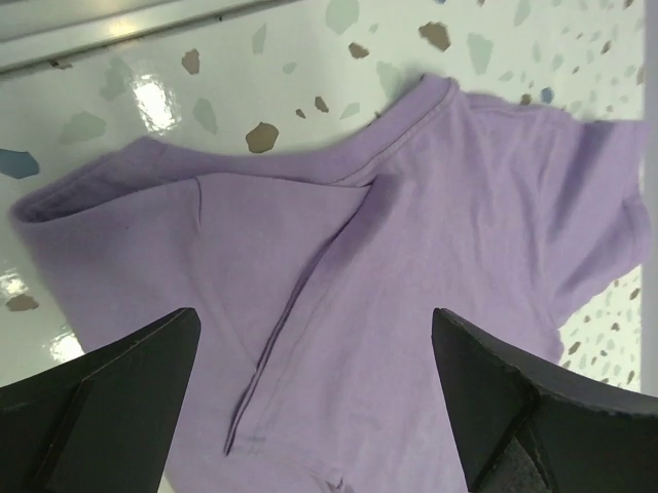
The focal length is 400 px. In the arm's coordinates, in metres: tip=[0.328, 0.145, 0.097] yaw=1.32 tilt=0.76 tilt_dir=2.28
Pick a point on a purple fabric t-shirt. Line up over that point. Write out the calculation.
Purple fabric t-shirt: at (489, 210)
Where the gripper would land: (243, 259)
Error right in the image ~ 0.196 m
Error up in the image ~ 0.015 m
Image right, in the arm's axes = (cos(yaw), sin(yaw)) = (cos(1.32), sin(1.32)) = (0.248, 0.969)
Image up, in the arm's axes = (-sin(yaw), cos(yaw)) = (-0.969, 0.248)
Move = error right * image right + error up * image up = 0.196 * (0.248, 0.969) + 0.015 * (-0.969, 0.248) = (0.034, 0.194) m
Goal = tip + move = (0.328, 0.145) + (0.034, 0.194) = (0.362, 0.339) m
Distance to move = sqrt(0.034**2 + 0.194**2) = 0.197 m
Lined up already (within 0.02 m)? 0.197 >= 0.02, so no
